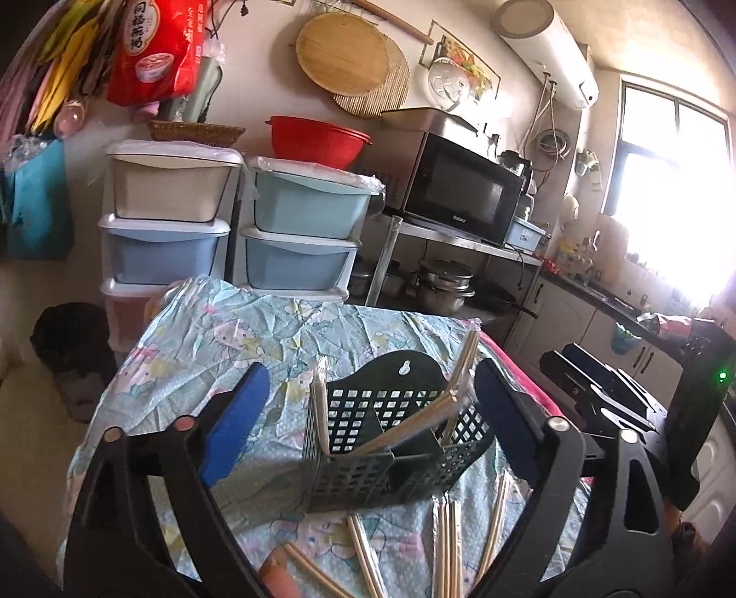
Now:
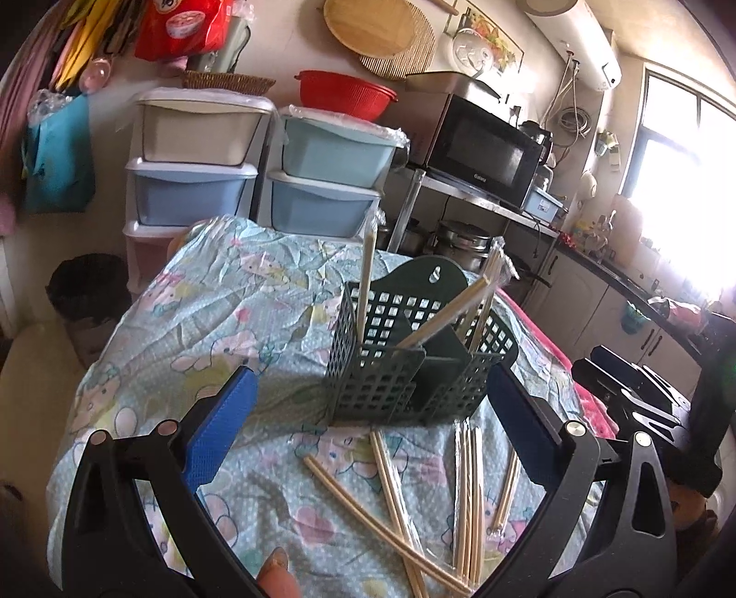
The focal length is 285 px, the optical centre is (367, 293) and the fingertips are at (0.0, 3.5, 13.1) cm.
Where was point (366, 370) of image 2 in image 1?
[339, 464]
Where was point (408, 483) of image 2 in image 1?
[386, 561]
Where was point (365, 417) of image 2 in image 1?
[343, 501]
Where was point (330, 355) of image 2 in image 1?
[305, 440]
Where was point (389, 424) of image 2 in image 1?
[367, 506]
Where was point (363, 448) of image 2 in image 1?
[341, 532]
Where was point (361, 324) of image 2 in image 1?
[323, 442]
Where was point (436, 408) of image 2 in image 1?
[414, 487]
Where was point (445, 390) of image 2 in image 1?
[420, 475]
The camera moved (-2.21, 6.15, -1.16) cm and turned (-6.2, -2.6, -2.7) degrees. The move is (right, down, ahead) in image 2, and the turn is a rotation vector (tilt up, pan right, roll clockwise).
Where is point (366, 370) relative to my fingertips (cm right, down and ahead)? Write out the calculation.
Match in image 1: (339, 464)
Lens distortion: too large to triangulate
Depth by eye ≈ 22.7 cm
Right of the camera ≈ 0.0 cm
Down from the camera ≈ 6.4 cm
Offset = (right, down, depth) − fingertips = (0.0, 6.4, 22.7) − (0.0, 3.5, 13.1) = (0.0, 2.9, 9.6) cm
Between the fingers? no
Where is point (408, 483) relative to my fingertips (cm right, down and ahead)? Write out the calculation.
Match in image 1: (386, 561)
Lens distortion: too large to triangulate
Depth by eye ≈ 21.6 cm
Right of the camera ≈ 3.7 cm
Down from the camera ≈ 17.4 cm
Offset = (right, down, depth) − fingertips = (3.7, 17.4, 21.6) − (0.0, 3.5, 13.1) = (3.7, 13.9, 8.5) cm
Between the fingers? no
